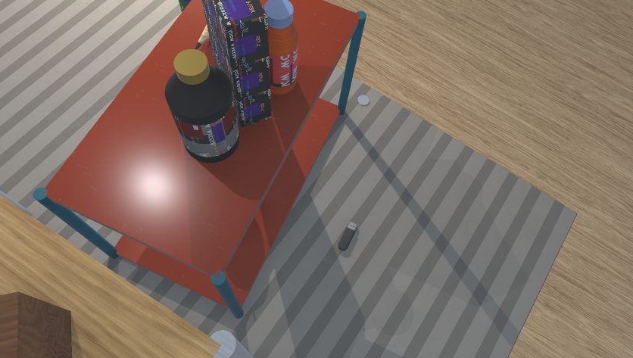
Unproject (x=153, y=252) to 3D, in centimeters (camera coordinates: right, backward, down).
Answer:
(-25.1, -70.8, 11.3)

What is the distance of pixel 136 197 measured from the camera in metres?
0.50

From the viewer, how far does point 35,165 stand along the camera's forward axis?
0.77 meters

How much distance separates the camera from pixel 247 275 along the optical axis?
0.70 meters

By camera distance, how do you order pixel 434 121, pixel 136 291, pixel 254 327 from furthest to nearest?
1. pixel 434 121
2. pixel 254 327
3. pixel 136 291

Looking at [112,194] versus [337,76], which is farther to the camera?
[337,76]

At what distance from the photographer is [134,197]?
0.50 meters

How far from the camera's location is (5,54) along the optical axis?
0.86 meters

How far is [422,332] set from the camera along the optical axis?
0.70m

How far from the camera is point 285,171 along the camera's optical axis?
78.0 cm

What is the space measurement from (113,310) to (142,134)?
0.33 metres

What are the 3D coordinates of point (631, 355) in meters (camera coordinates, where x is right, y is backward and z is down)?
(1.102, -1.608, 0.618)

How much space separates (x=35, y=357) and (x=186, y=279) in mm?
512

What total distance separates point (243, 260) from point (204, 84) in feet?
1.17

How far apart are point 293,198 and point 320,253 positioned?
3.93 inches

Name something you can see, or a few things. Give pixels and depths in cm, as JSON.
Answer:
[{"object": "bottle", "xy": [203, 107], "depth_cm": 43.5}, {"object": "plug", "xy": [347, 236], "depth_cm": 74.6}, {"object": "box", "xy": [241, 53], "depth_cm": 43.3}]

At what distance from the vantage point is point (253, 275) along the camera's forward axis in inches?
27.71

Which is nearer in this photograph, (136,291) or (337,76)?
(136,291)
